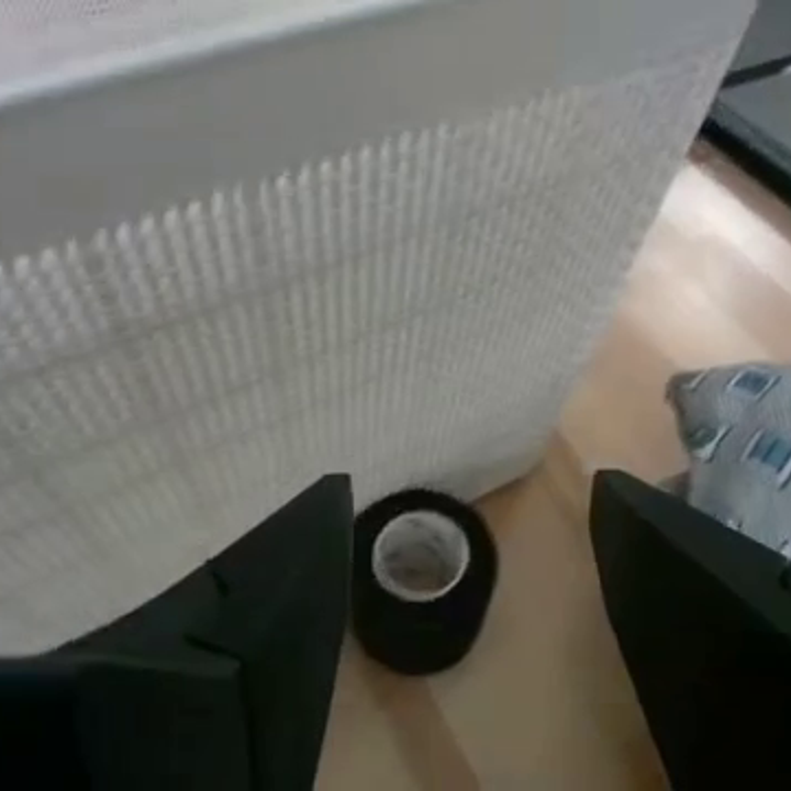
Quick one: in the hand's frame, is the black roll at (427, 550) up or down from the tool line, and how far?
Down: 8.4 centimetres.
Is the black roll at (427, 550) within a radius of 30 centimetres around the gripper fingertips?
Yes.
